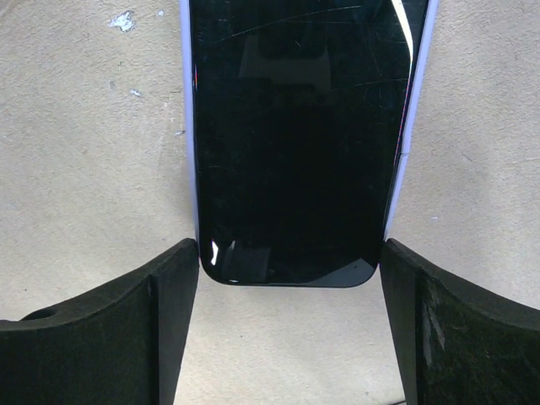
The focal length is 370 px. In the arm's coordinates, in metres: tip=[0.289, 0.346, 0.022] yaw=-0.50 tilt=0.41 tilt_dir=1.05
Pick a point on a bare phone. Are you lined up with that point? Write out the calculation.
Bare phone: at (303, 67)
Going straight down, the gripper lands at: (289, 246)
Error right in the image: about 0.004 m
Error up in the image: about 0.070 m
Image right, in the arm's axes = (cos(yaw), sin(yaw)) = (cos(-0.50), sin(-0.50)) = (0.878, -0.479)
Image up, in the arm's axes = (-sin(yaw), cos(yaw)) = (0.479, 0.878)
Move = error right * image right + error up * image up = 0.004 * (0.878, -0.479) + 0.070 * (0.479, 0.878) = (0.037, 0.060) m
Target = tip + move = (0.289, 0.346) + (0.037, 0.060) = (0.326, 0.406) m
Distance to move = sqrt(0.037^2 + 0.060^2) = 0.070 m
Lined up (within 0.02 m)? 0.070 >= 0.02, so no
